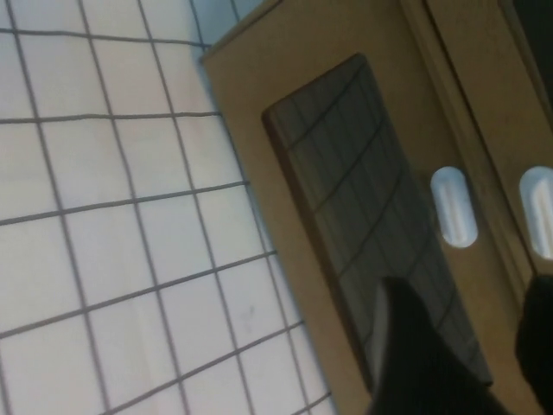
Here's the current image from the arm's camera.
**Distance of the spot at (366, 393) from the lens? No need to be exact.**
Around 12 in.

**i need the depth for the spot at (258, 136)
No need to be exact.**
Around 12 in.

**Tell me the distance between the spot at (55, 46) and the spot at (138, 265). No need to be exact.**
Around 5 in.

**depth from camera for the spot at (162, 132)
No need to be exact.**
Around 12 in.

**Given the spot at (340, 301) and the spot at (376, 116), return the one closer to the camera.**
The spot at (376, 116).

**Say the depth of the spot at (55, 46). No need to be exact.**
Around 11 in.

